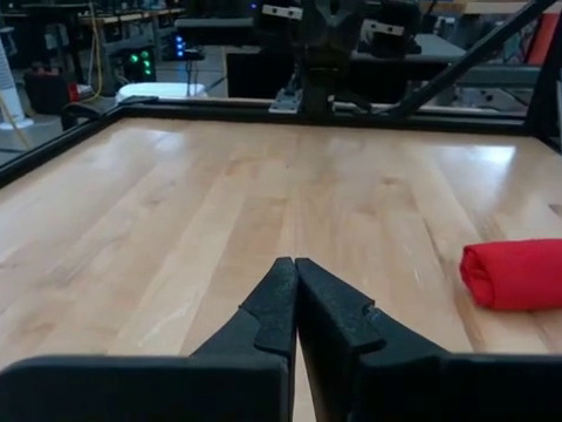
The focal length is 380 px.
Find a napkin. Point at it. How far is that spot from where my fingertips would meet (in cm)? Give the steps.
Where the fingertips would meet: at (292, 282), depth ~ 11.0 cm
Napkin: at (546, 272), depth ~ 27.7 cm
Ahead = object depth - fingertip depth = 27.7 - 11.0 = 16.7 cm
Right of the fingertips ~ 20.3 cm
Down from the fingertips ~ 2.2 cm
Distance = sqrt(ahead**2 + right**2 + down**2) = sqrt(16.7**2 + 20.3**2 + 2.2**2) = 26.4 cm
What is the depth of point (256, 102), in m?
0.745
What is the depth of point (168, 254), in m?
0.348
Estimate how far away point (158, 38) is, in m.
5.061
